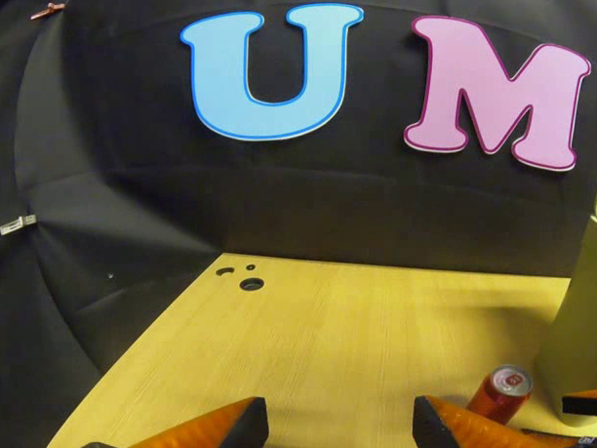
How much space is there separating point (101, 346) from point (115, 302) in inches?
5.89

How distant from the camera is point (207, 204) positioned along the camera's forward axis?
2.207ft

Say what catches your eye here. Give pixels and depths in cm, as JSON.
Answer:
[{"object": "can", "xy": [501, 392], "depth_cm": 22.9}, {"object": "desktop", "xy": [338, 344], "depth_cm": 46.9}]

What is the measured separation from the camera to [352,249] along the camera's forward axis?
0.674m

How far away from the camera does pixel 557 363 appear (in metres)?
0.295

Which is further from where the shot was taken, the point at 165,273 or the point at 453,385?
the point at 165,273

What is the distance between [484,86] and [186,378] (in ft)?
2.417

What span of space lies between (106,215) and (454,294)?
817mm

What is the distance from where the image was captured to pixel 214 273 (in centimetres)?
70.9

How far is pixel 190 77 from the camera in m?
0.517

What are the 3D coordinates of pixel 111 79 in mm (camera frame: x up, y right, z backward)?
(378, -422, -533)

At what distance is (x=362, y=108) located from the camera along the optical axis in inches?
20.07

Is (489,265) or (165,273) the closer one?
(489,265)

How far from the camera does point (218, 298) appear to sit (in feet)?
2.006

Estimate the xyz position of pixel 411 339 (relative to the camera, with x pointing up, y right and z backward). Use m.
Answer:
(-0.219, 0.189, -0.469)

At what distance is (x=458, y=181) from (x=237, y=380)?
548mm

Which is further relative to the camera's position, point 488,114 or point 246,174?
point 246,174

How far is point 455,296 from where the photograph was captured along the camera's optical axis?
57.9 centimetres
